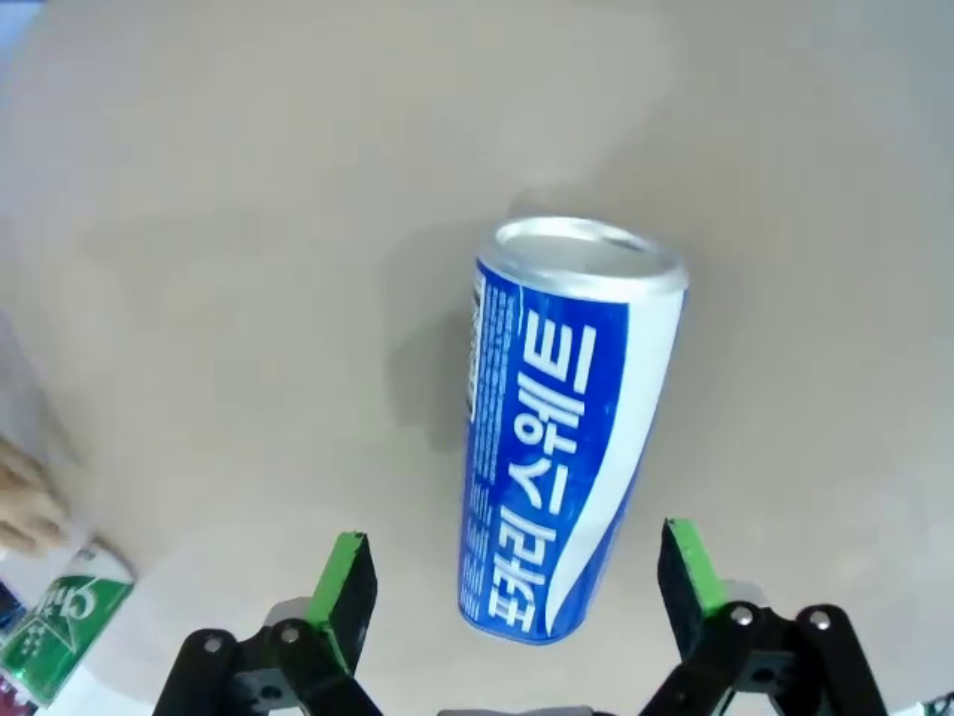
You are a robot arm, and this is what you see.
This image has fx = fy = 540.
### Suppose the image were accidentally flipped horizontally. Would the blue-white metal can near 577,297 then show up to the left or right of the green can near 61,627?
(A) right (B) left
(B)

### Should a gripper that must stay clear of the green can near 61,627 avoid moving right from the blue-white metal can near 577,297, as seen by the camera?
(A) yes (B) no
(B)

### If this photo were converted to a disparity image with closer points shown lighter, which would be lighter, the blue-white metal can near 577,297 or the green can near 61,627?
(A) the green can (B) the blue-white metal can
(B)

